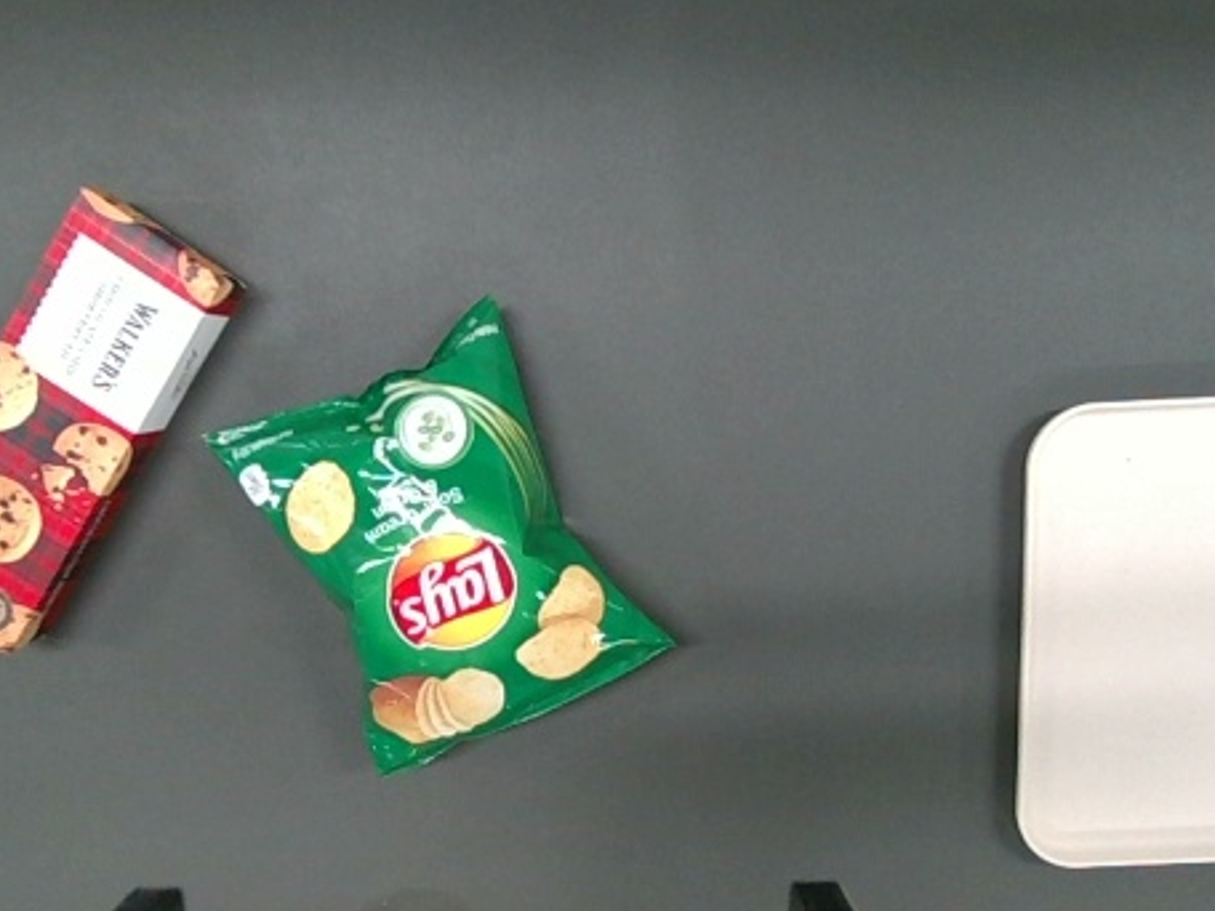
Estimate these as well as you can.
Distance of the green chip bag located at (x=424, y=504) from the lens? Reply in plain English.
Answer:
About 49.4 cm from the camera.
